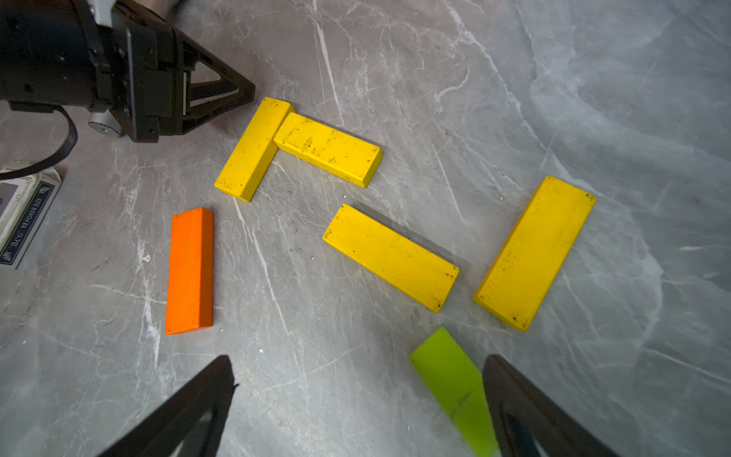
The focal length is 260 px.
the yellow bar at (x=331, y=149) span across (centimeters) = 3
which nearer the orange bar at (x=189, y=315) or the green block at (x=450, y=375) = green block
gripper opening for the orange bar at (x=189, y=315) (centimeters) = 3
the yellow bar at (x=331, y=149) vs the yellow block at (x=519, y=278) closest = yellow block
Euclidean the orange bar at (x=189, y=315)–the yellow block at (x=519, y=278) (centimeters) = 22
